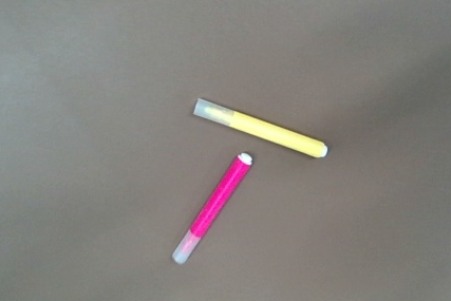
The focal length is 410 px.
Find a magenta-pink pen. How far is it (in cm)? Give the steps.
Pixel: (241, 164)
Edge pixels: (175, 261), (248, 154)
Size in pixels = sqrt((248 - 175)**2 + (261 - 154)**2) = 130 px
Physical size ~ 13.9 cm
Distance from the camera = focal length * physical size / size in pixels = 410 * 13.9 / 130 = 43.8 cm
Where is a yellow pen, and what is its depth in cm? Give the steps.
Pixel: (206, 109)
Edge pixels: (195, 105), (327, 152)
Size in pixels = sqrt((327 - 195)**2 + (152 - 105)**2) = 140 px
Physical size ~ 13.5 cm
Distance from the camera = focal length * physical size / size in pixels = 410 * 13.5 / 140 = 39.5 cm
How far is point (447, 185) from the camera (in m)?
0.44
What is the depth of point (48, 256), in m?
0.42
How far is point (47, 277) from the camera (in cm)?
42.7
